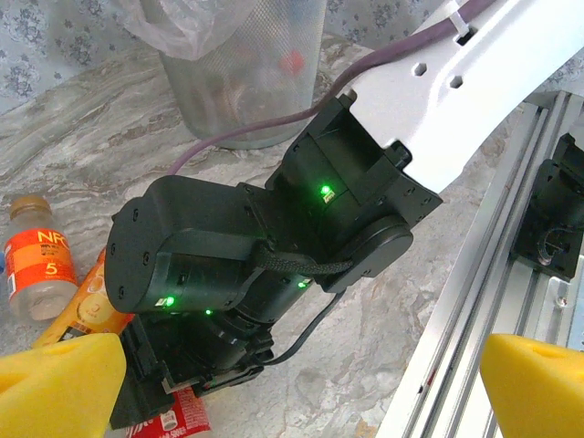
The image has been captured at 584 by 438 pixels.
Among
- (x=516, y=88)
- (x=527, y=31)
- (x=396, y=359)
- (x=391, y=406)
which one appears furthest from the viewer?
(x=396, y=359)

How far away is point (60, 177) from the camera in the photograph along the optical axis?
49.4cm

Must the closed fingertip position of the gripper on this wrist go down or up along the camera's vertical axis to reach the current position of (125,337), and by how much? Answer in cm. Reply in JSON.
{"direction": "down", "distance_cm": 4.9}

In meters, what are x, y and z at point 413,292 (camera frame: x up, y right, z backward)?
(-0.082, 0.133, -0.404)

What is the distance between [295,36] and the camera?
0.416 m

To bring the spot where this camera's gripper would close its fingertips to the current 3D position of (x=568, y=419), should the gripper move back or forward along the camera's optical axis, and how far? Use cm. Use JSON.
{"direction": "back", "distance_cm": 2.8}

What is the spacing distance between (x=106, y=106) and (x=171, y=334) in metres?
0.491

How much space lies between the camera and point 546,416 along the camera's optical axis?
7.1cm

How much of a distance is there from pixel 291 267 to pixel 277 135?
377mm

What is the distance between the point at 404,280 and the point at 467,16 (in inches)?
12.07

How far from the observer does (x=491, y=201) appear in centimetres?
49.1

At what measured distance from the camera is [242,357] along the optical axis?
0.844ft

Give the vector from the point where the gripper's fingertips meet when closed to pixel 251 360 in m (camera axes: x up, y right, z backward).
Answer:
(-0.073, -0.036, -0.180)

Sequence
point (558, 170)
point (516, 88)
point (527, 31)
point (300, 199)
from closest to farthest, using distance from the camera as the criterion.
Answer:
point (527, 31) < point (516, 88) < point (300, 199) < point (558, 170)

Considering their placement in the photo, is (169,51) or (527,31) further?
(169,51)

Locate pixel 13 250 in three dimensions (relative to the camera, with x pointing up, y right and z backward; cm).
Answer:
(-3.1, -28.6, -35.7)

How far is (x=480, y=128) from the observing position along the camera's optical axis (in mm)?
180

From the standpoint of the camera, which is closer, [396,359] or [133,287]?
[133,287]

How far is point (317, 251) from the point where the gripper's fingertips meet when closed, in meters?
0.109

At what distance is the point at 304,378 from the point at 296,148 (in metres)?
0.239

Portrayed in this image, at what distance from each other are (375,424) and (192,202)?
279 mm

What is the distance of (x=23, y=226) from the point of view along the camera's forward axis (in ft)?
1.295

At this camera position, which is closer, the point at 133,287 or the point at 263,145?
the point at 133,287

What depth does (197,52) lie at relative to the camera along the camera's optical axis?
37.0 cm

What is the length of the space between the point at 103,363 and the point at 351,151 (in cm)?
14.8

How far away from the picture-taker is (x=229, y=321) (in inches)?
8.84

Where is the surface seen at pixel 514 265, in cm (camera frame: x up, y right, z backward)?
(-5.6, 26.4, -43.0)
